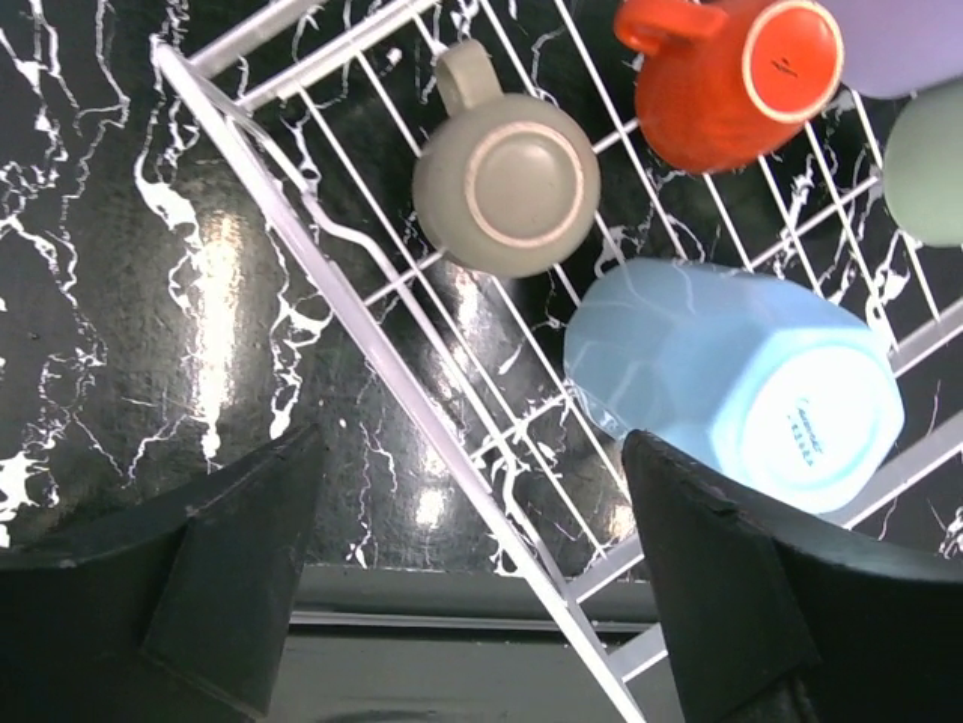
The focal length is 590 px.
[request] Would the lavender tumbler be cut away before the middle if you cropped the photo bit by bit from its right side? Return JSON.
[reply] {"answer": "yes"}
[request] Would moving the lavender tumbler a bit to the left, as the camera sees it, bring it sideways closer to the small grey-brown cup at [506, 187]? Return JSON.
[reply] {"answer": "yes"}
[request] To put the red-orange cup at [738, 74] dead centre, is aiming the camera a bit more to the right the correct fix? Return JSON.
[reply] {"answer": "yes"}
